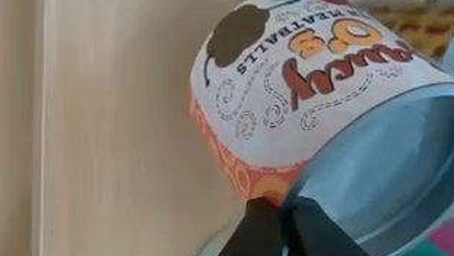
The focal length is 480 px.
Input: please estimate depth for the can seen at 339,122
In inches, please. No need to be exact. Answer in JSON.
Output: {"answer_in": 4}
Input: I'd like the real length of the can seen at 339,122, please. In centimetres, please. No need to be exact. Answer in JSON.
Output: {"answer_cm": 9}
